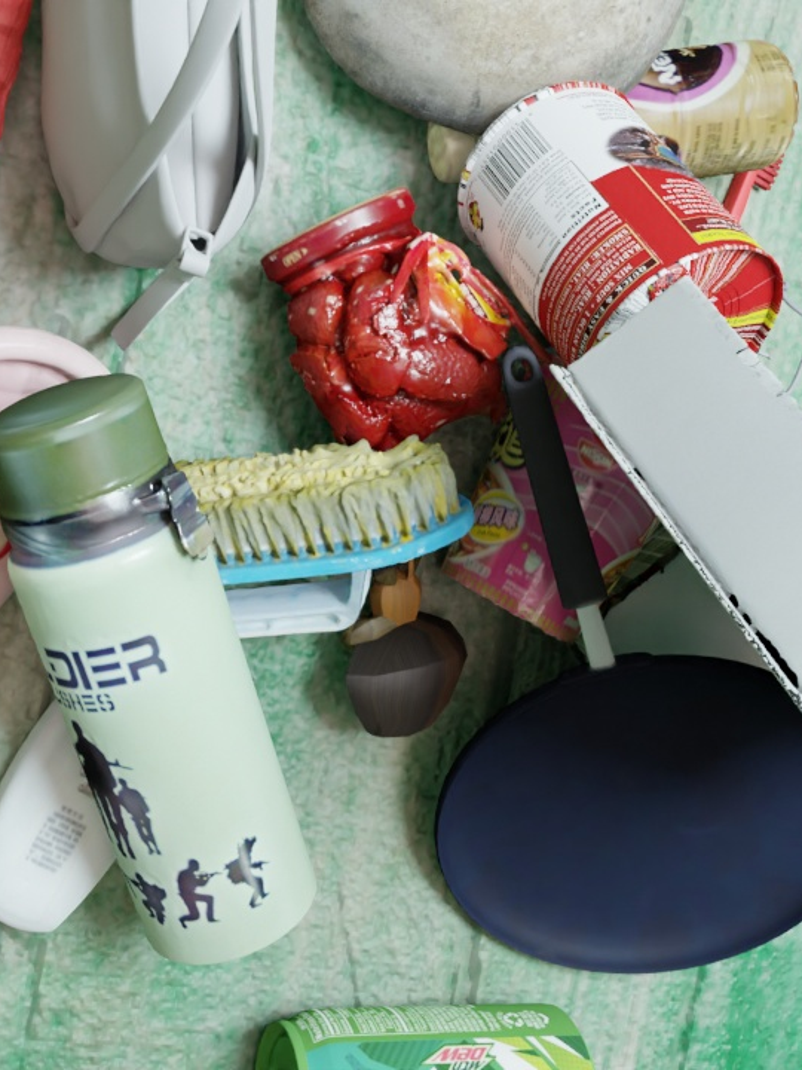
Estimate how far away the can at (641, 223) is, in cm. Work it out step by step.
Edges: (530, 94), (757, 350)
Real size ~ 14.0 cm
Apparent size = sqrt((757 - 530)**2 + (350 - 94)**2) = 342 px
Focal length ~ 1360 px
Depth = focal length * real size / apparent size = 1360 * 14.0 / 342 = 55.7 cm
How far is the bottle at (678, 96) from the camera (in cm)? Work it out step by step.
Edges: (428, 145), (798, 98)
Real size ~ 17.1 cm
Apparent size = sqrt((798 - 428)**2 + (145 - 98)**2) = 373 px
Depth = focal length * real size / apparent size = 1360 * 17.1 / 373 = 62.3 cm
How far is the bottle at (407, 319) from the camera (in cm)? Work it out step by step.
Edges: (372, 198), (495, 416)
Real size ~ 10.7 cm
Apparent size = sqrt((495 - 372)**2 + (416 - 198)**2) = 250 px
Depth = focal length * real size / apparent size = 1360 * 10.7 / 250 = 58.2 cm
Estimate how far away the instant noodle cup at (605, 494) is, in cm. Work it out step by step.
Edges: (576, 407), (452, 580)
Real size ~ 9.7 cm
Apparent size = sqrt((576 - 452)**2 + (580 - 407)**2) = 213 px
Depth = focal length * real size / apparent size = 1360 * 9.7 / 213 = 61.9 cm
